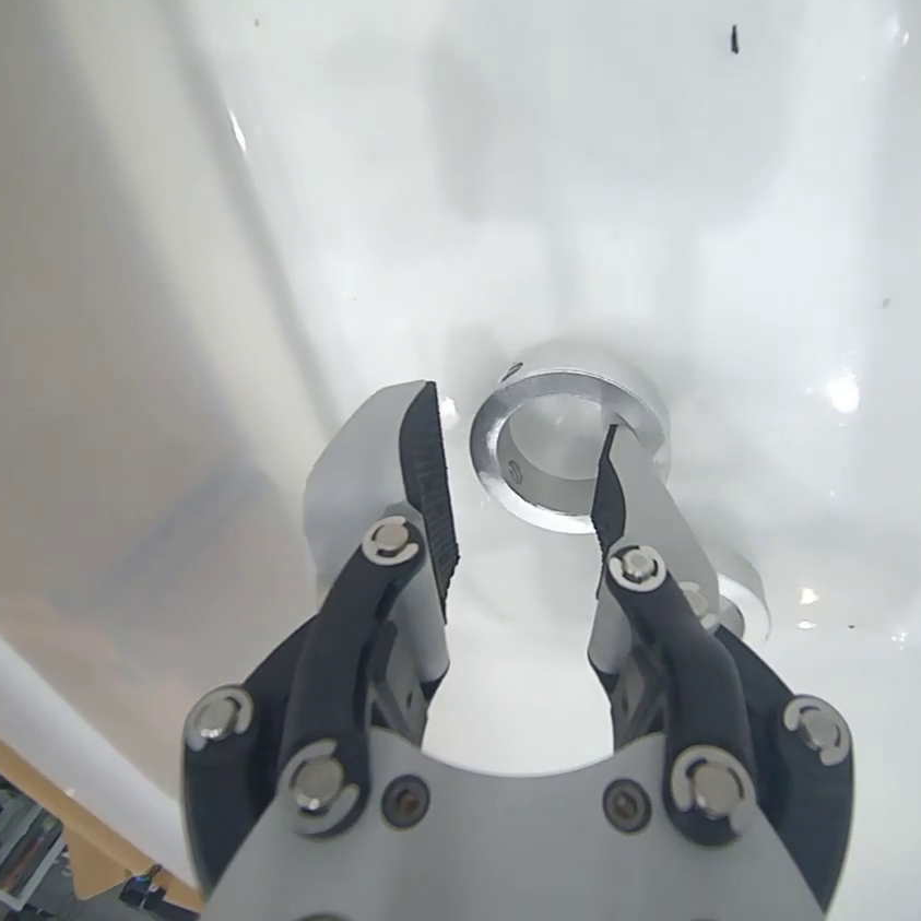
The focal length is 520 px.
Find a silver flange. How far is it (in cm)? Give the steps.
Position in the image: (555, 373)
Opposite edges: (490, 492), (643, 378)
Span in pixels = √((643 - 490)² + (492 - 378)²) = 191 px
Physical span ≈ 4.9 cm
Distance from the camera = focal length × physical span / span in pixels = 520 × 4.9 / 191 = 13.3 cm
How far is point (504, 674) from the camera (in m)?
0.211
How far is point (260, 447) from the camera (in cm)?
16.7
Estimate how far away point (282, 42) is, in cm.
10.5
